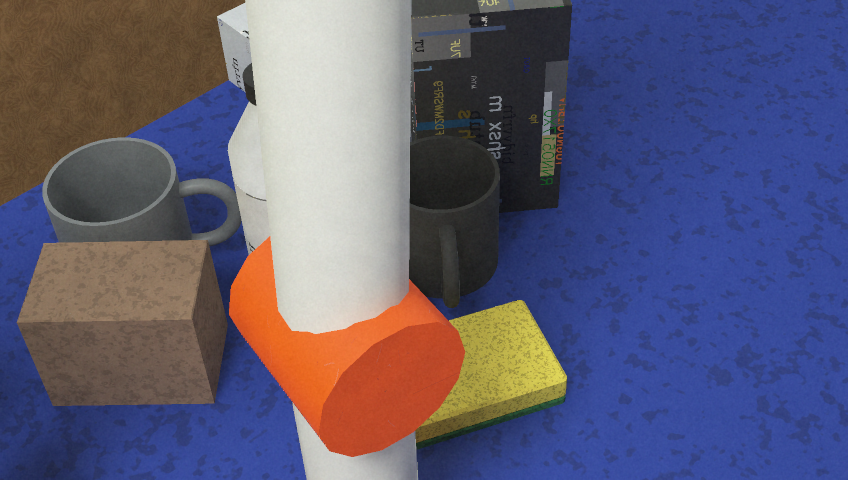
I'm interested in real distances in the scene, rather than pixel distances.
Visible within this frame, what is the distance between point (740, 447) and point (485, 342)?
15.9cm

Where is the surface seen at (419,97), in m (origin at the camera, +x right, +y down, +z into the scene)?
(-0.003, -0.090, 0.720)

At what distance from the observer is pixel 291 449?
2.181 feet

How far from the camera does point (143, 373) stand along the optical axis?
669 mm

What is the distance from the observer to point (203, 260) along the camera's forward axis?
2.187ft

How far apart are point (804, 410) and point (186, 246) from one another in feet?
1.24

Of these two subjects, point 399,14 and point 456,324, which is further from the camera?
point 456,324

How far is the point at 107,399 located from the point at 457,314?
0.732 feet

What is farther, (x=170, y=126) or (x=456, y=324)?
(x=170, y=126)

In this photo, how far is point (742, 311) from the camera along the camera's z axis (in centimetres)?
72.8

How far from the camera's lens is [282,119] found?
365 mm

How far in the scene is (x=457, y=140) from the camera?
73.8 centimetres

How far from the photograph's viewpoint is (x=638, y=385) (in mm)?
689

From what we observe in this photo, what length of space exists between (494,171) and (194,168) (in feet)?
0.82

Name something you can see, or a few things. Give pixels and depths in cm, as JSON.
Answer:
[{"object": "mug", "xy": [456, 230], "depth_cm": 70.2}]

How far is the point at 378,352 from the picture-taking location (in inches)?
16.63

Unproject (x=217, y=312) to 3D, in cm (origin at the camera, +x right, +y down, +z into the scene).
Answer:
(-12.7, 4.5, 70.2)

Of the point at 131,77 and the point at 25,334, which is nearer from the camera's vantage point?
the point at 25,334
